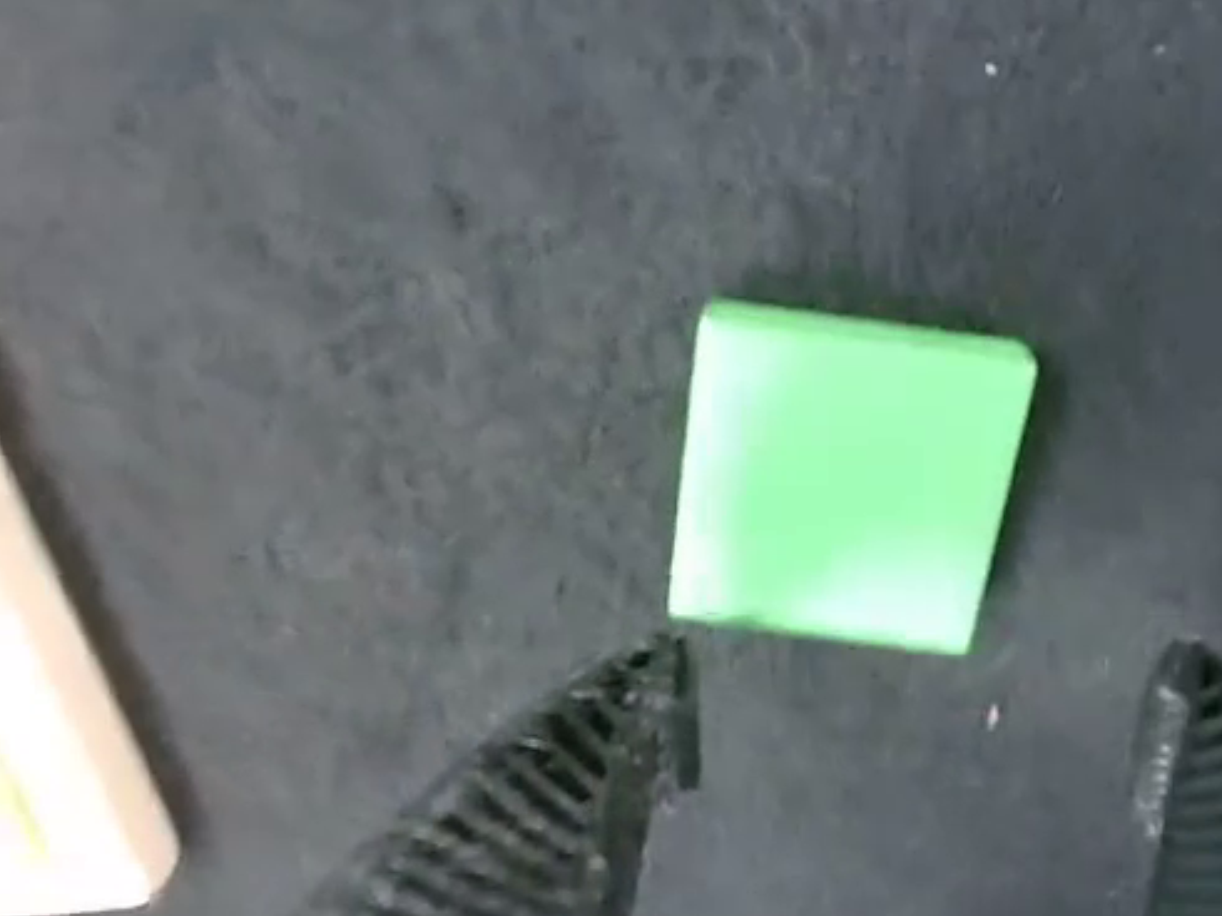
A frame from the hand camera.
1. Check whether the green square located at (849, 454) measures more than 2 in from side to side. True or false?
False.
